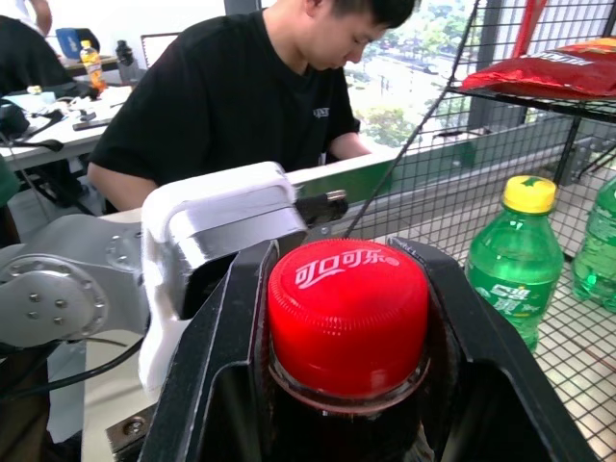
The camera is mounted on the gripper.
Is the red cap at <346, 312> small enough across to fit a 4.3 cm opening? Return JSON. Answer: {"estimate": true}
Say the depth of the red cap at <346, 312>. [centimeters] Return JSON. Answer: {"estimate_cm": 6.2}
